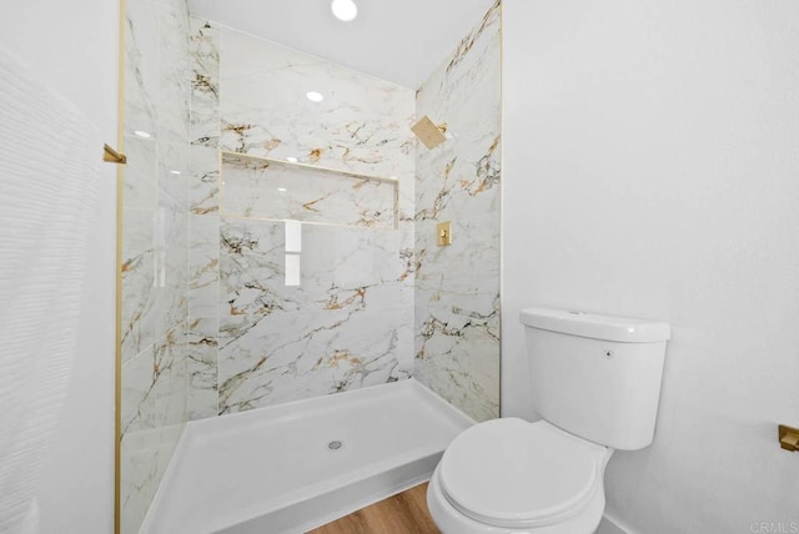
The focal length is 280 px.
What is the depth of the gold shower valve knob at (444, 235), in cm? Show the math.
Endpoints: (443, 221), (444, 246)
Physical size: about 14.7 cm
Size in the image = sqrt((444 - 443)^2 + (246 - 221)^2) = 25 px
Distance = focal length * physical size / size in the image = 280 * 14.7 / 25 = 164.6 cm
